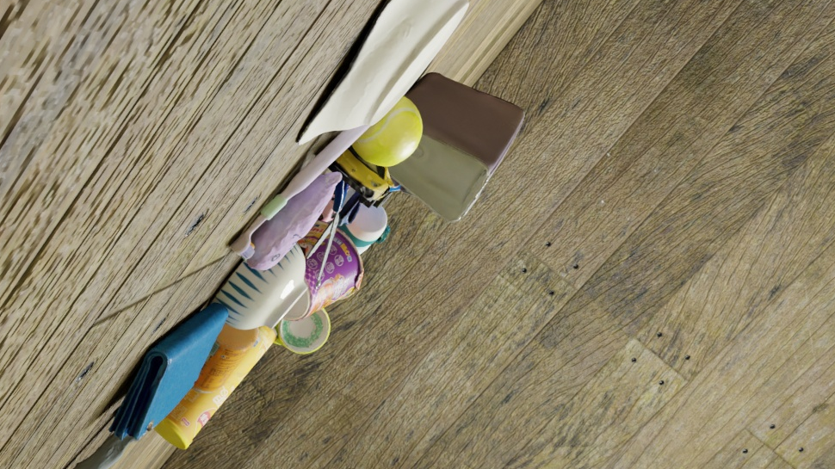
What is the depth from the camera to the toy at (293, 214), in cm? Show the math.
Opposite edges: (248, 266), (341, 173)
Physical span across the line of sight ≈ 11.5 cm
Apparent span = √((341 - 248)² + (266 - 173)²) = 132 px
Focal length ≈ 790 px
Depth = focal length · physical span / apparent span = 790 · 11.5 / 132 = 68.8 cm
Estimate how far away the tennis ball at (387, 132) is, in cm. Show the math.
Opposite edges: (362, 160), (418, 109)
Physical span across the line of sight ≈ 6.7 cm
Apparent span = √((418 - 362)² + (160 - 109)²) = 76 px
Depth = focal length · physical span / apparent span = 790 · 6.7 / 76 = 69.6 cm
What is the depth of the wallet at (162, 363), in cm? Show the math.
Opposite edges: (204, 307), (138, 439)
Physical span across the line of sight ≈ 13.8 cm
Apparent span = √((204 - 138)² + (439 - 307)²) = 148 px
Depth = focal length · physical span / apparent span = 790 · 13.8 / 148 = 73.7 cm
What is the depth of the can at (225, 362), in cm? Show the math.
Opposite edges: (192, 389), (257, 330)
Physical span across the line of sight ≈ 10.5 cm
Apparent span = √((257 - 192)² + (389 - 330)²) = 88 px
Depth = focal length · physical span / apparent span = 790 · 10.5 / 88 = 94.3 cm
